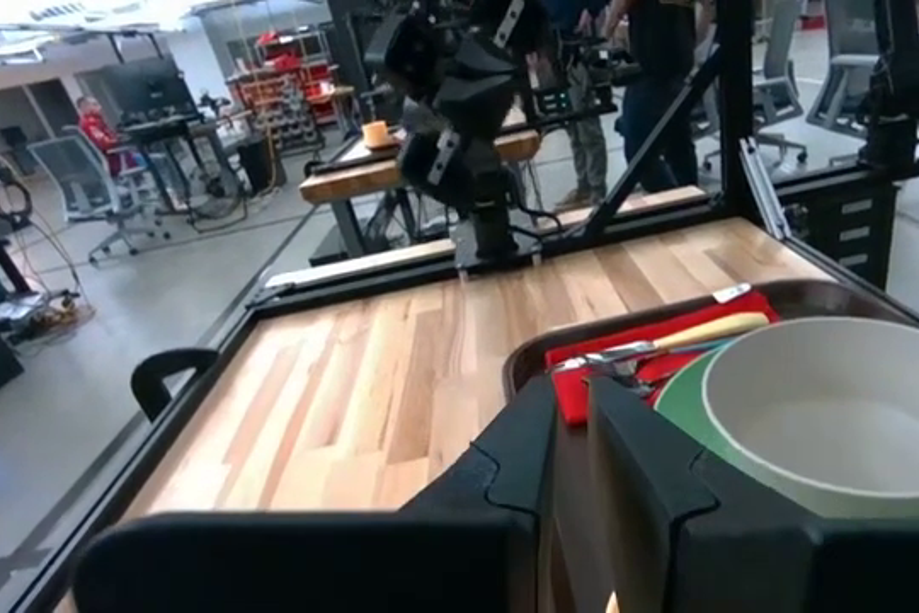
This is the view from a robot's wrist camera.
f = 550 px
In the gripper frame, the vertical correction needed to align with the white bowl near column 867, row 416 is 6 inches down.
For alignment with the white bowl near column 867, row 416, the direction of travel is right.
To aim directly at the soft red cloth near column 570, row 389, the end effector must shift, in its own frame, down.
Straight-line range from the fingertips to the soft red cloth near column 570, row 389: 16 inches.
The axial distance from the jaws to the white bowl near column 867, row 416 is 10 inches.
